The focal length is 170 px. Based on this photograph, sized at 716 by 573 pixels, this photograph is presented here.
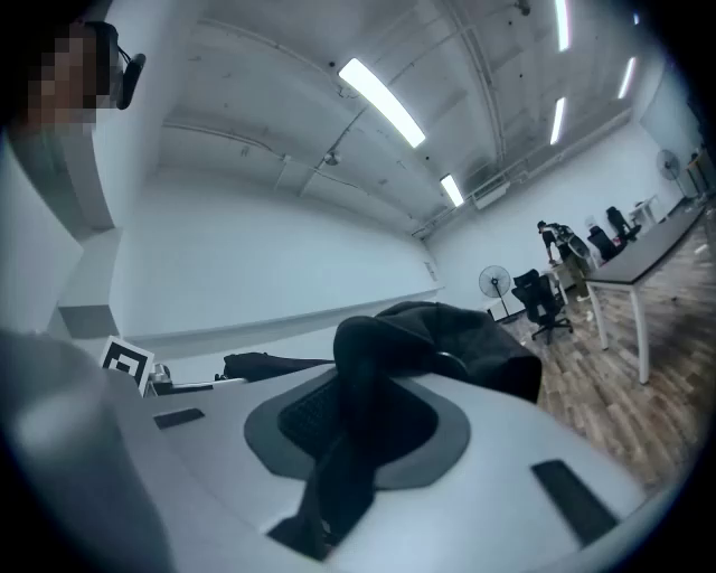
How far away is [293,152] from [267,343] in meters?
2.03

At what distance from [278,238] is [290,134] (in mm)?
1190

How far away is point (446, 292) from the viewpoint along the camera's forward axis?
4.09 m

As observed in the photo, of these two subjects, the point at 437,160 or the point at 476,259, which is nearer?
the point at 437,160

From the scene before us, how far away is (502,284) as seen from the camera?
3153 mm

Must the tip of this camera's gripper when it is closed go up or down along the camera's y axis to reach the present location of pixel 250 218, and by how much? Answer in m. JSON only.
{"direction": "up", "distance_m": 0.668}

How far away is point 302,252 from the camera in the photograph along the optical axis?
65.05 inches

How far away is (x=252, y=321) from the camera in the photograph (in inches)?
42.45

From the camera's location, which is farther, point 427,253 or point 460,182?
point 427,253

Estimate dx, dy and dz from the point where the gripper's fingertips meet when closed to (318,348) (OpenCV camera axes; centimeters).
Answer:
(-37.2, 54.1, 134.3)

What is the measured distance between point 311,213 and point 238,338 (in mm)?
1630

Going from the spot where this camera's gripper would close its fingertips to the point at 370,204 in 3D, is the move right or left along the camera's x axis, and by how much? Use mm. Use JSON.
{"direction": "right", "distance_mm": 186}

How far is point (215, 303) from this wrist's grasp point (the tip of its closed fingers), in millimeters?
1299

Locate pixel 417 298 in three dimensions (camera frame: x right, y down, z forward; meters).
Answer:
(1.074, 0.281, 3.040)

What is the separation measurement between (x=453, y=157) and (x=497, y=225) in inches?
77.61

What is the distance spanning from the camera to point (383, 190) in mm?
2739

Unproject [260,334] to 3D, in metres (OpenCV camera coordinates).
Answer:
(-0.791, 0.403, 1.193)

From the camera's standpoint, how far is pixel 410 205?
328.9 centimetres

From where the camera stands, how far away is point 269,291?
1.26m

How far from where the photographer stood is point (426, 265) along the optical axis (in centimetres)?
381.8

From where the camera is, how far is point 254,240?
1.34 m

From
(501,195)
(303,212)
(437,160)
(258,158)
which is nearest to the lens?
(258,158)

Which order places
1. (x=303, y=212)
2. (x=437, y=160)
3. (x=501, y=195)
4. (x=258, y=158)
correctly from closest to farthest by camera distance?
(x=258, y=158)
(x=303, y=212)
(x=437, y=160)
(x=501, y=195)

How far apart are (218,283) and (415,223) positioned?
373.8 cm

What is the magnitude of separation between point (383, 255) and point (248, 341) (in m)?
2.17

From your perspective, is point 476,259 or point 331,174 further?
point 476,259

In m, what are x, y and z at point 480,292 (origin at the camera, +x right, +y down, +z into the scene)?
(2.873, 0.227, 3.535)
